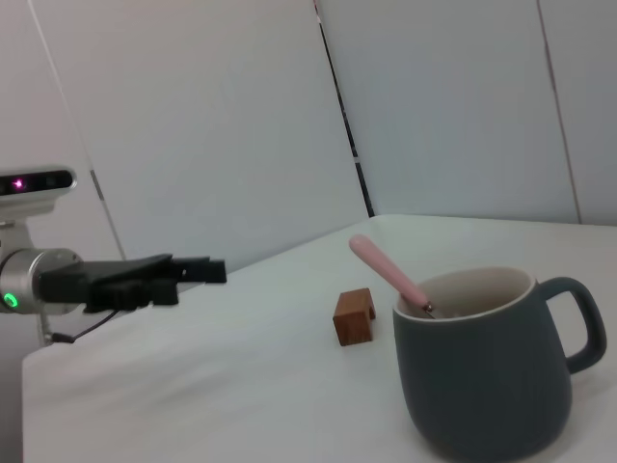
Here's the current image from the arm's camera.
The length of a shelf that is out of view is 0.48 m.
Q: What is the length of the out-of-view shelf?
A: The out-of-view shelf is 0.48 m long.
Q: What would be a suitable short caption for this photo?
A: Robot gripper facing a mug and block
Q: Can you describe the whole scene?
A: A dark mug holding a utensil with a pink handle stands on a white table, with a small brown block behind it. At the left, a robotic gripper with black fingers reaches in above the table. Pale panels with narrow seams form the background.
Q: Now find how far point <396, 247> is from point <310, 271>.
A: 4.7 inches
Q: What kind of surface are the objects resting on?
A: They are resting on a smooth, plain white tabletop.
Q: Now find how far point <335, 368> is from the cup @ <481, 377>.
A: 7.4 inches
Q: In this picture, how far from the camera is the cup @ <481, 377>?
A: 12.0 inches
